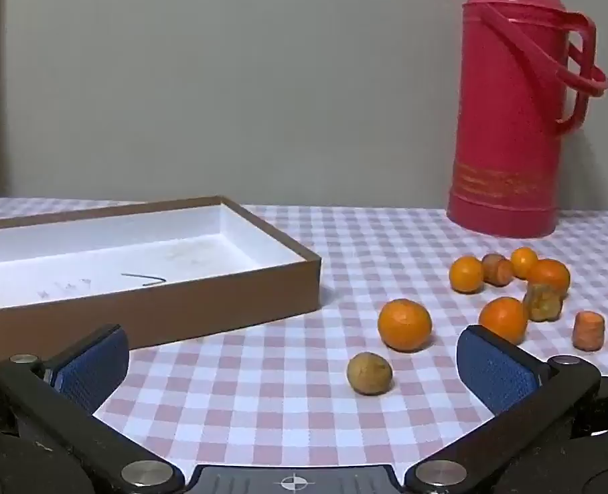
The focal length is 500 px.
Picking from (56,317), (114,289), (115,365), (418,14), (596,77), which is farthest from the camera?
(418,14)

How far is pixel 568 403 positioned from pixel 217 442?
0.218 meters

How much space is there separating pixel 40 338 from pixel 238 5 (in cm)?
53.4

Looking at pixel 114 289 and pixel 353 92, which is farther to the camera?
pixel 353 92

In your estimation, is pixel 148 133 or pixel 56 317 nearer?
pixel 56 317

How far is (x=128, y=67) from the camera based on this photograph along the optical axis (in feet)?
2.191

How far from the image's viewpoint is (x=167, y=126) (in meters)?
0.698

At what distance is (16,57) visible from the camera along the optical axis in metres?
0.655

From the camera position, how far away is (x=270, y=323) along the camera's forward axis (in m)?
0.389

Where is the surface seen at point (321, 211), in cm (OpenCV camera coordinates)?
(2.4, -4.7, 67.1)

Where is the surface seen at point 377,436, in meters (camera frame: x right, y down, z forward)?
(0.042, 0.108, 0.267)

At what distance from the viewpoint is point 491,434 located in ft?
0.237

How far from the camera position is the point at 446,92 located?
683 millimetres

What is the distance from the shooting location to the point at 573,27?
0.499 metres

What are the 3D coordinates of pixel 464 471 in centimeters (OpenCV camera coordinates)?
(2.3, 3.2, 6.4)

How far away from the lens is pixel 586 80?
0.479m

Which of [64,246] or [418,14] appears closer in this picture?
[64,246]

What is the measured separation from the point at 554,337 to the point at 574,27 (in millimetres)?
381

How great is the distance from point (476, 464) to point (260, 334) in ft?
1.027

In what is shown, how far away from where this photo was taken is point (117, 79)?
2.206 ft

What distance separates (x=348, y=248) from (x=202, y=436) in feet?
1.061

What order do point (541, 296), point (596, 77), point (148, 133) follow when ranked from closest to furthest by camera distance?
point (541, 296) → point (596, 77) → point (148, 133)

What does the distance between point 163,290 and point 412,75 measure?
504 millimetres
